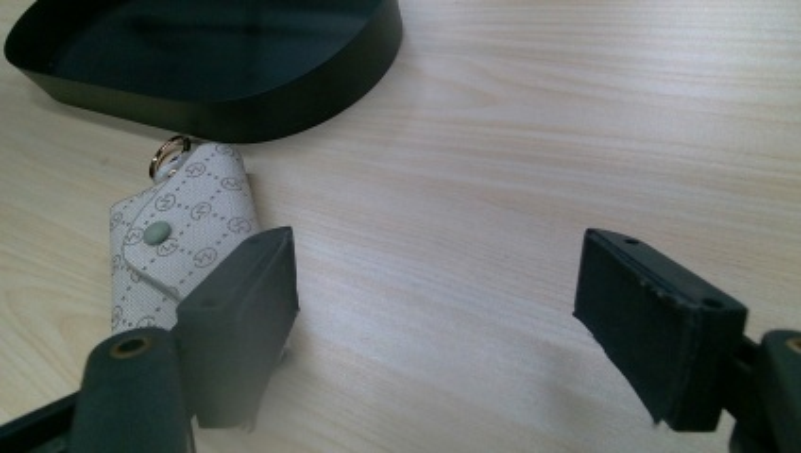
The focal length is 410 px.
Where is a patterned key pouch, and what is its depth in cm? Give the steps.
Pixel: (174, 242)
Endpoints: (113, 299), (240, 157)
Span in pixels = √((240 - 113)² + (299 - 157)²) = 191 px
Actual span ≈ 7.7 cm
Distance from the camera = focal length × actual span / span in pixels = 410 × 7.7 / 191 = 16.5 cm
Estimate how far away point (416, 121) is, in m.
0.200
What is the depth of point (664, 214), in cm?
14.9
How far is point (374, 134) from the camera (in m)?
0.201
